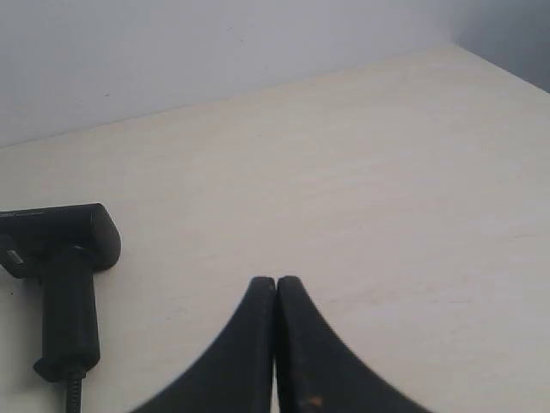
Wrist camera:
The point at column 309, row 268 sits 363 mm from the camera.
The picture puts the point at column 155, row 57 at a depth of 618 mm.
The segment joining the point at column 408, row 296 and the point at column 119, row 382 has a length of 220 mm.
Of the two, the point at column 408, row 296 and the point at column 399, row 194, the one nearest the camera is the point at column 408, row 296.
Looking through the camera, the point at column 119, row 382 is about 301 mm away.
